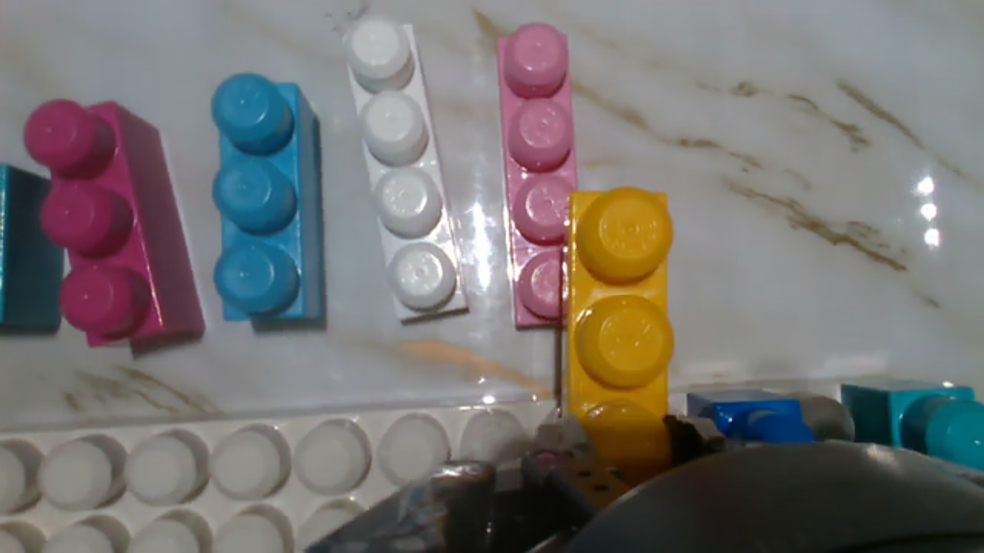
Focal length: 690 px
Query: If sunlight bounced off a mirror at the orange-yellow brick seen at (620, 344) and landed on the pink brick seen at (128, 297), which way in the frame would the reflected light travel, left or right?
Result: left
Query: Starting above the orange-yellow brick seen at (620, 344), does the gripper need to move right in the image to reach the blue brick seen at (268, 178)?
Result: no
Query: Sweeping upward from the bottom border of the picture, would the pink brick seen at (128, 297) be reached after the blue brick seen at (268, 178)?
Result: no
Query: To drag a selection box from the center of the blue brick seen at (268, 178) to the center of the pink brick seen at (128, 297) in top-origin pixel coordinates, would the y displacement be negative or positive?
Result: positive
